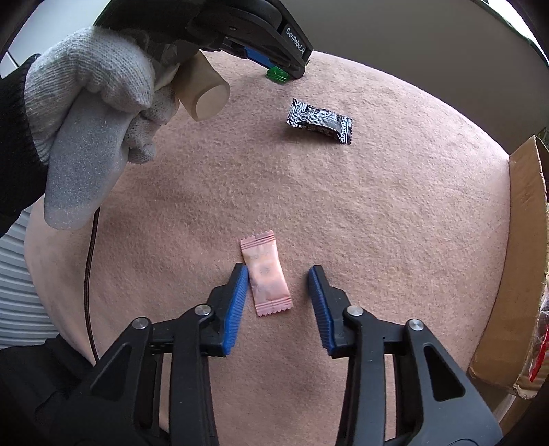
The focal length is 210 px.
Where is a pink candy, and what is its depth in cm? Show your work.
Location: (266, 272)
Endpoints: (255, 235), (276, 313)
Apparent size = √((276 - 255)² + (313 - 235)²) = 81 px
True size ≈ 4.9 cm
Distance from the camera = focal length · true size / apparent size = 210 · 4.9 / 81 = 12.7 cm
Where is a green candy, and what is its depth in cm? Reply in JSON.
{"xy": [277, 74], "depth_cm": 17.3}
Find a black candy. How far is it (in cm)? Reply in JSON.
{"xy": [318, 120], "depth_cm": 14.4}
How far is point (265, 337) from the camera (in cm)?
11.2
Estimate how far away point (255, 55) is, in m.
0.156
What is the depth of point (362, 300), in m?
0.115
